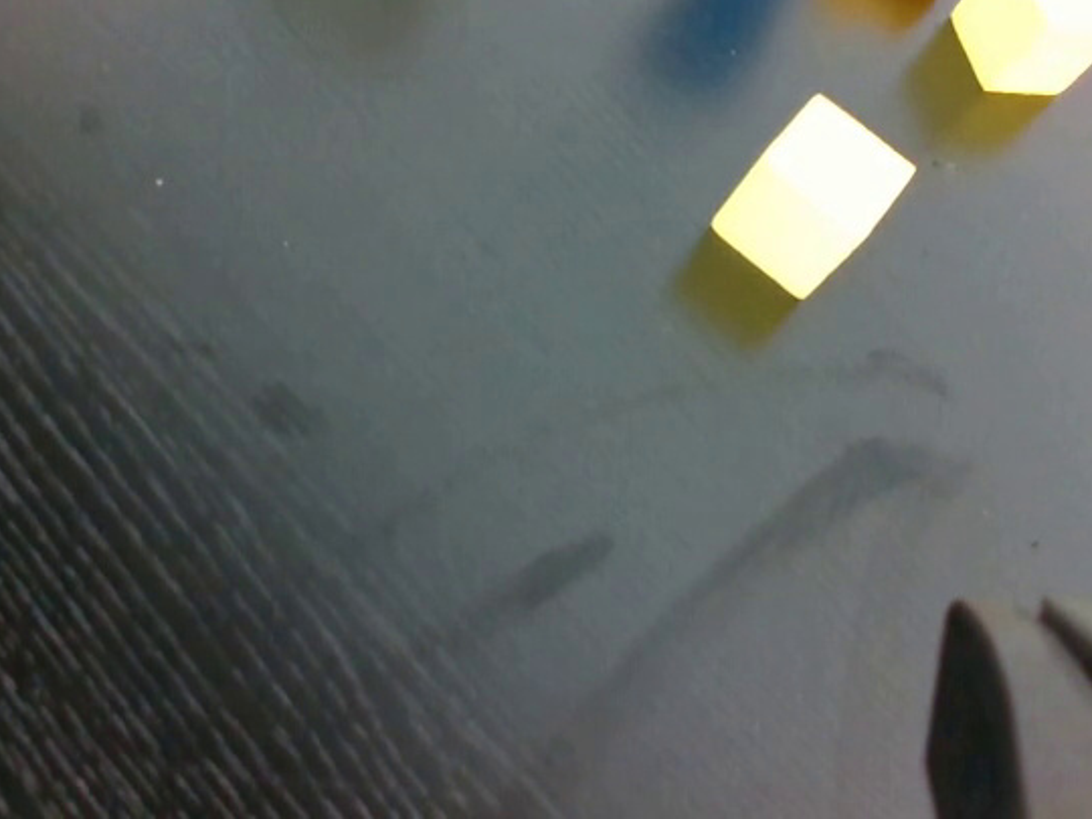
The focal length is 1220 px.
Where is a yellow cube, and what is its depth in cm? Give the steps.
Pixel: (811, 191)
Endpoints: (755, 269), (866, 130)
Size in pixels = sqrt((866 - 755)^2 + (269 - 130)^2) = 178 px
Physical size: about 5.1 cm
Distance from the camera = focal length * physical size / size in pixels = 1220 * 5.1 / 178 = 35.0 cm
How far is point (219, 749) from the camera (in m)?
0.260
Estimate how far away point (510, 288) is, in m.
0.343
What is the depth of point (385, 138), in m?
0.353
